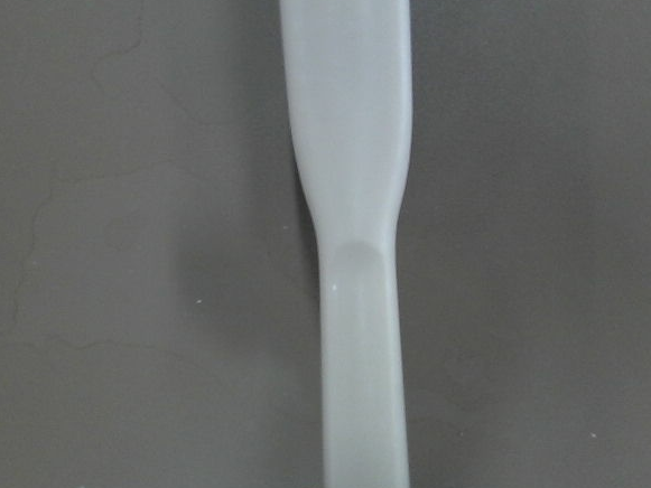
- please estimate depth for the spot at pixel (62,387)
- 22.7 centimeters
- Depth reading at the spot at pixel (175,148)?
- 21.4 centimeters
- Distance from the spot at pixel (546,65) to the spot at pixel (65,335)?
- 22.8 centimeters
- what is distance of the spot at pixel (546,65) to the camera
- 20.2 centimeters
- Give me the range from the camera to the spot at pixel (606,218).
- 20.6 centimeters
- distance from camera to the spot at pixel (65,335)?
- 22.4 centimeters
- Between the spot at pixel (175,148) and the spot at pixel (298,352), how far is it?
- 9.9 centimeters
